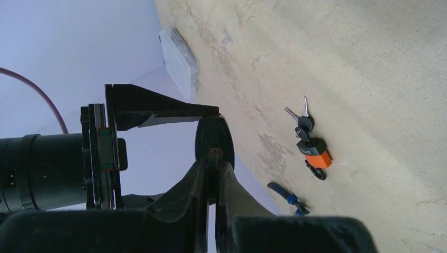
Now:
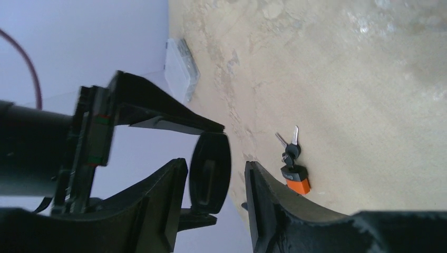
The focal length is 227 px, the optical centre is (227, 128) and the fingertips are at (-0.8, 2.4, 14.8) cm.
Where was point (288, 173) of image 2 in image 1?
[304, 148]
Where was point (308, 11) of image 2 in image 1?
out of view
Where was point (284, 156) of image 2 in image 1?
[298, 131]
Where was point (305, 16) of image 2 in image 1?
out of view
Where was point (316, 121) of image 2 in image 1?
[324, 87]
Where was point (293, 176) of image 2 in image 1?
[310, 150]
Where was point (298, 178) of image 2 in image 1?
[316, 152]
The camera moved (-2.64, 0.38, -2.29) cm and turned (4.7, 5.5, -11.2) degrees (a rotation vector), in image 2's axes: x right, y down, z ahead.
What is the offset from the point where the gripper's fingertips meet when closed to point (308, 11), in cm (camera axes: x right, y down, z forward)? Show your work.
Same point in image 1: out of view, so can't triangulate
Estimated depth ≈ 26.6 cm
Right of the camera ≈ 9.7 cm
Down from the camera ≈ -13.9 cm
Offset = (right, down, depth) - fingertips = (9.7, -13.9, 26.6) - (-0.8, 2.4, 14.8) = (10.5, -16.3, 11.8) cm
If I closed now, would that point be between the fingertips? no
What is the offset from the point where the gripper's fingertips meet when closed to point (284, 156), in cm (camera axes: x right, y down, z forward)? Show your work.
Same point in image 1: (298, 131)
Lens distortion: small, but the point shifts too little to triangulate reliably
Estimated depth ≈ 37.5 cm
Right of the camera ≈ 9.6 cm
Down from the camera ≈ 4.7 cm
Offset = (right, down, depth) - fingertips = (9.6, 4.7, 37.5) - (-0.8, 2.4, 14.8) = (10.4, 2.3, 22.7) cm
If I closed now, would that point be between the fingertips? no
